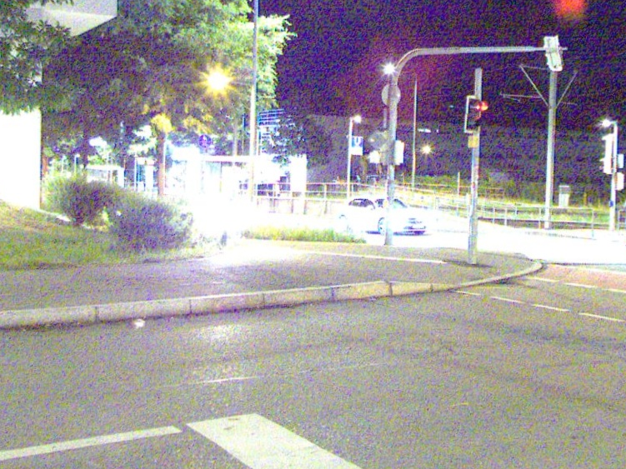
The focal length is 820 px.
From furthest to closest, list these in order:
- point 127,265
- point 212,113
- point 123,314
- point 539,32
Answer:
point 212,113 → point 539,32 → point 127,265 → point 123,314

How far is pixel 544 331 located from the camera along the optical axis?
8.30 m

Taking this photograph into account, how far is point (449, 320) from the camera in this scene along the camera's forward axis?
8.77 meters

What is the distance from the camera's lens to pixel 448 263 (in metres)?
13.9

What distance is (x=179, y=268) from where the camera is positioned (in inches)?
393

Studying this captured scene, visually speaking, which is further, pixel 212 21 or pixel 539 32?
pixel 212 21

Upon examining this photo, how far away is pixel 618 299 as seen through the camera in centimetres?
1090

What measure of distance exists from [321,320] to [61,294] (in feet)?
8.54

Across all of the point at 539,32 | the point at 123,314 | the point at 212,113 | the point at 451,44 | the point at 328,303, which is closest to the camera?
the point at 123,314

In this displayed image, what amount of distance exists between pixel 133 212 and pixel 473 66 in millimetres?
6667

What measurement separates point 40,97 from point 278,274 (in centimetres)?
641

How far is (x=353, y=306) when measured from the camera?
30.0 feet

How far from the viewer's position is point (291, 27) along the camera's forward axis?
34.8 meters

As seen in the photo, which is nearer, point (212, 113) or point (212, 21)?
point (212, 21)

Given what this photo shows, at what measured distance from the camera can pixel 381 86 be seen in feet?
73.8

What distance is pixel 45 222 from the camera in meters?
15.7

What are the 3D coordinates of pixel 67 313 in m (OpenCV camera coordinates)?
(-2.34, 0.73, 7.66)

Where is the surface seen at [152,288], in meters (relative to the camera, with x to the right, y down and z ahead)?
(-1.74, 0.56, 8.69)

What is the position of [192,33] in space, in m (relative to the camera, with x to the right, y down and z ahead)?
(-4.35, -6.89, 28.72)

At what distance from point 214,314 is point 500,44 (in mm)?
18460

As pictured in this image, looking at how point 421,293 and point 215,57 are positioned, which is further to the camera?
point 215,57

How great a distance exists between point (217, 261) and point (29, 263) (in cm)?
250

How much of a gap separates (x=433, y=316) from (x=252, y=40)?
20871mm
